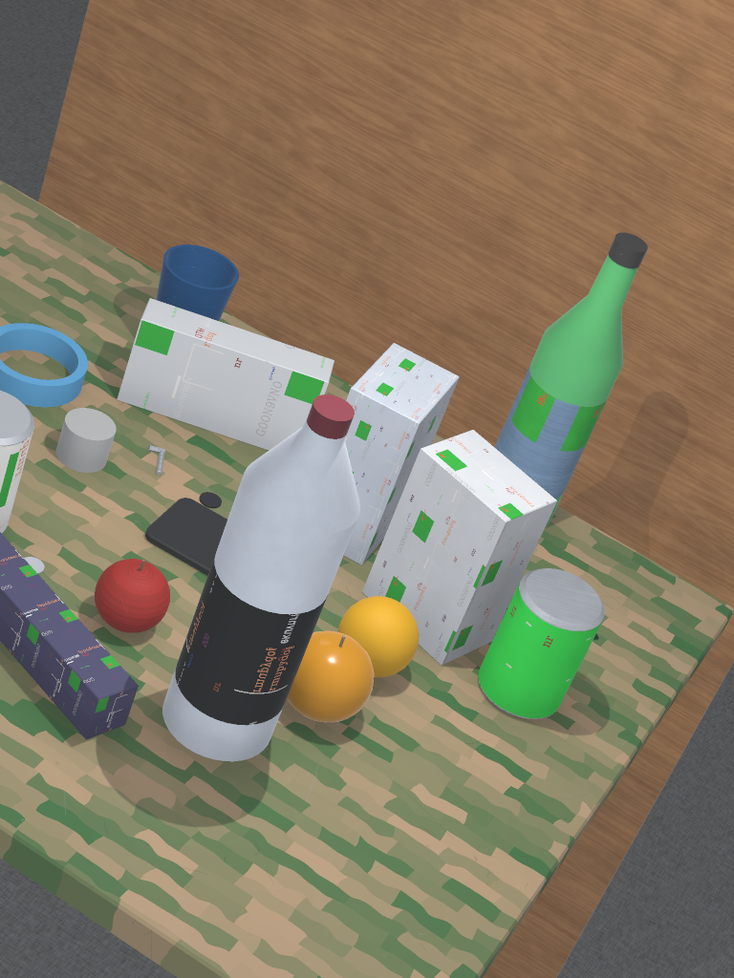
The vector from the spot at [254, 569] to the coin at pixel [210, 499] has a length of 36 centimetres.
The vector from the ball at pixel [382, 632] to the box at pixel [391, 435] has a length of 18 centimetres.
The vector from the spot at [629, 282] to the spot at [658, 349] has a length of 37 centimetres.
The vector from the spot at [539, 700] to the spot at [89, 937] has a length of 110 centimetres.
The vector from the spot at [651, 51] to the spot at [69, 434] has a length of 70 centimetres.
